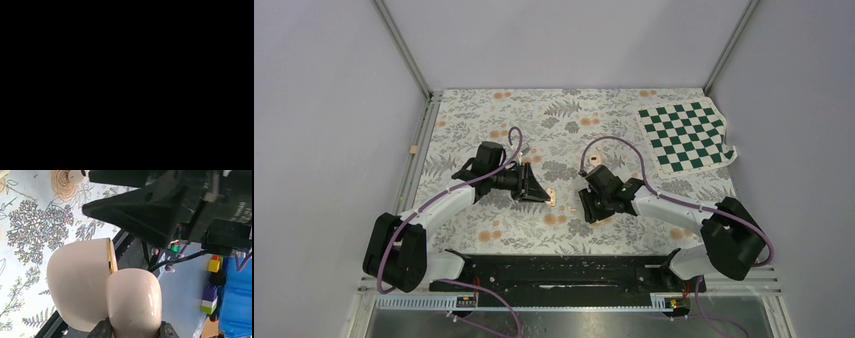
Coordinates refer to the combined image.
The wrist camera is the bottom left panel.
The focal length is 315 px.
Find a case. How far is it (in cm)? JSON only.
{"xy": [134, 301], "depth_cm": 11.8}
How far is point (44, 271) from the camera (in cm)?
30.2
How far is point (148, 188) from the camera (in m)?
0.228
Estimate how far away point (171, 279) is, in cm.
64.3
